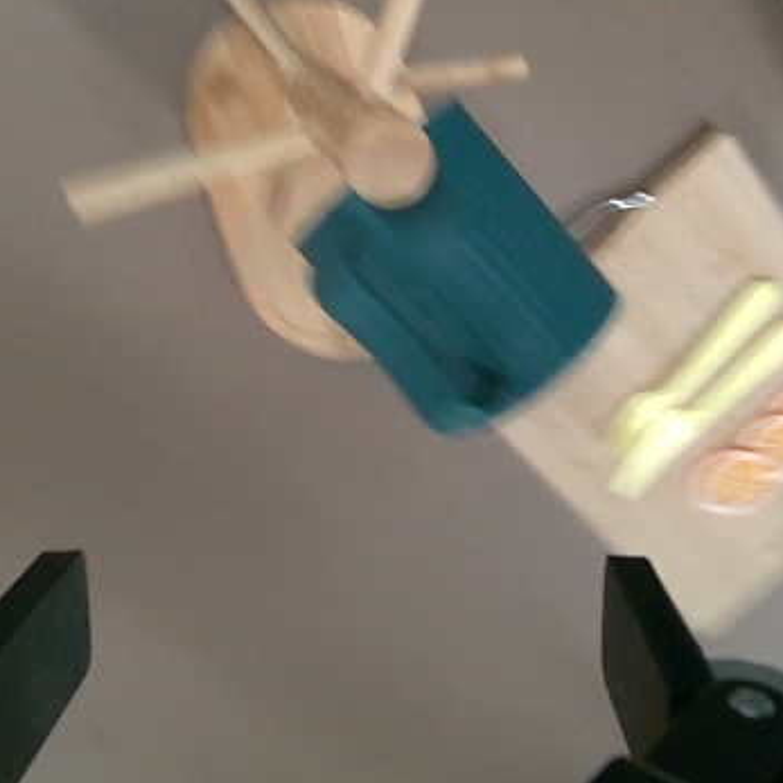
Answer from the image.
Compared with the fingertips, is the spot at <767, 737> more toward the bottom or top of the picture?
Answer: Bottom
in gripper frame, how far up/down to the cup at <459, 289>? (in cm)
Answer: Up: 4.8 cm
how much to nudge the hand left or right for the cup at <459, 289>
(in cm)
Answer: Right: 2.8 cm
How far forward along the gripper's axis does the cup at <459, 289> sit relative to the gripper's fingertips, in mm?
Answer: ~112 mm
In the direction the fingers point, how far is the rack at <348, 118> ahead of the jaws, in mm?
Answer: ~109 mm
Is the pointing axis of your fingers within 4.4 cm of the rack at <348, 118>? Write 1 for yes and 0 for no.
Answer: 0
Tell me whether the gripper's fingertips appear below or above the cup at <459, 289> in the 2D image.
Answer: Below
